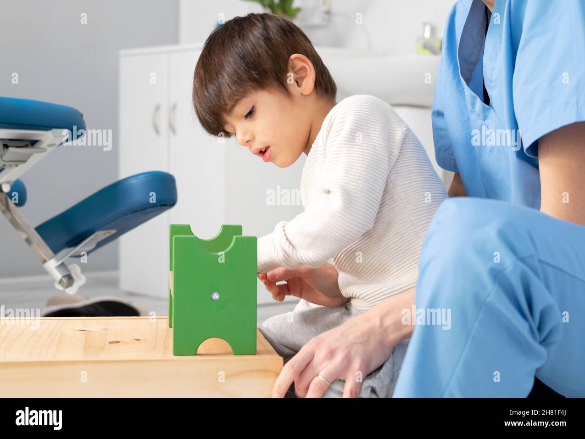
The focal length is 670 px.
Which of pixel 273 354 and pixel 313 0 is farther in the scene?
pixel 313 0

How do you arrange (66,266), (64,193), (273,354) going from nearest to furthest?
(273,354)
(66,266)
(64,193)

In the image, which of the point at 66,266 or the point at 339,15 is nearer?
the point at 66,266

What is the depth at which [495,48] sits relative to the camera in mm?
925

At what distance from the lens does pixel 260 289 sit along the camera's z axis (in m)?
2.79

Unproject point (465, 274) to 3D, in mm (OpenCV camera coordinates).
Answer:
(159, 51, 612)

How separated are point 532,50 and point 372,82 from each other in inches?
60.7

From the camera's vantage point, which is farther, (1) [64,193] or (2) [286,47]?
(1) [64,193]

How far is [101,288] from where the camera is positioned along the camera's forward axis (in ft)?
10.4

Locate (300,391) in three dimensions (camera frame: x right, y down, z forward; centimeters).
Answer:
(1, 20, 76)

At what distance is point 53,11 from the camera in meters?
3.29

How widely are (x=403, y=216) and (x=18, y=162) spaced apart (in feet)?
3.16

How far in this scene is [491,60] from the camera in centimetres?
93

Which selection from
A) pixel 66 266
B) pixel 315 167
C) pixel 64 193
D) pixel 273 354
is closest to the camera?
pixel 273 354

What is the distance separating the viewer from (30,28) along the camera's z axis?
3.24 m

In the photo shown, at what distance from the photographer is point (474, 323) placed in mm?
613

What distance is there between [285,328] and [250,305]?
0.98ft

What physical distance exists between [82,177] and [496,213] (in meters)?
3.08

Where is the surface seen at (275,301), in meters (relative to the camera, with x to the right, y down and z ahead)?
(-0.07, 0.35, 2.87)

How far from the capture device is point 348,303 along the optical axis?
40.9 inches

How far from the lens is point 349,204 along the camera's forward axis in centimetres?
86

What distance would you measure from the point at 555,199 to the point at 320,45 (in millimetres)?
2697

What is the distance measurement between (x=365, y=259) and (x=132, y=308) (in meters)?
1.27
